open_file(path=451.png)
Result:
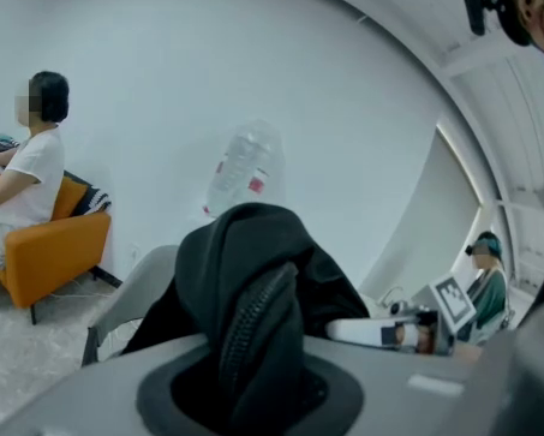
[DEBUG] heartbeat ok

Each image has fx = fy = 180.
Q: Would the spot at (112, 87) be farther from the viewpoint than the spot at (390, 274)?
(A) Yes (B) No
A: B
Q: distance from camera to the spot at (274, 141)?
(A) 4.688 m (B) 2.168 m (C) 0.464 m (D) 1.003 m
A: D
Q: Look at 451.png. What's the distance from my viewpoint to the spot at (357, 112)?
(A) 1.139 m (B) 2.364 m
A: A
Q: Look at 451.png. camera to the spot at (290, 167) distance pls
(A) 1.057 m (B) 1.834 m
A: A
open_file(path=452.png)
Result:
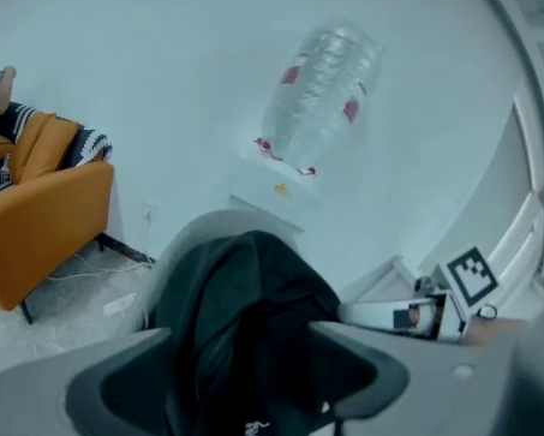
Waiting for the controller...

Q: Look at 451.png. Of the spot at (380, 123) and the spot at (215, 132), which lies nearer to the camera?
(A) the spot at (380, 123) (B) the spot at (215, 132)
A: B
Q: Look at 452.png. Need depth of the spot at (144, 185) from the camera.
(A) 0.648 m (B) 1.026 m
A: A
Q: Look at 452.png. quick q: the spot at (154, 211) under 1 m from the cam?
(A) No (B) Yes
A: B
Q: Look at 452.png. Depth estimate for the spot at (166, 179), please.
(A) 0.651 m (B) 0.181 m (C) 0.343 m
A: A
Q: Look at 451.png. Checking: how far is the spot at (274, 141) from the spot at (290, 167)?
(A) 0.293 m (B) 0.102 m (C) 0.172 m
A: C
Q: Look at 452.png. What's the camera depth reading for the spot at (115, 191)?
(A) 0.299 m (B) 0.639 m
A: B
